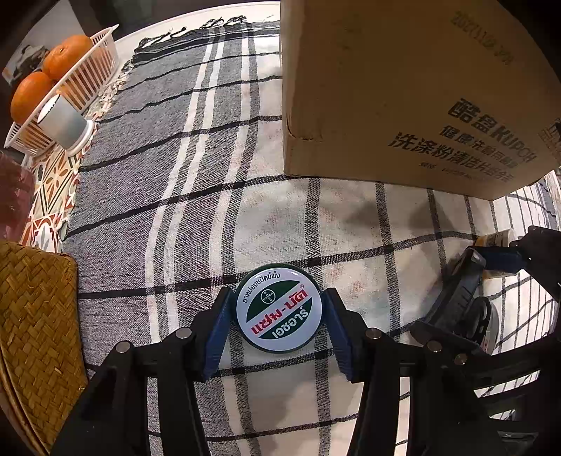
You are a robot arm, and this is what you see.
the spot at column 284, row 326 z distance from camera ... 10.3 centimetres
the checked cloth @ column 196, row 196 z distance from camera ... 13.7 centimetres
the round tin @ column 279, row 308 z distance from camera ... 10.5 centimetres
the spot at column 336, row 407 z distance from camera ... 10.8 centimetres
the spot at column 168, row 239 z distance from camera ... 12.9 centimetres
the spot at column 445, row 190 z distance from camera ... 13.9 centimetres
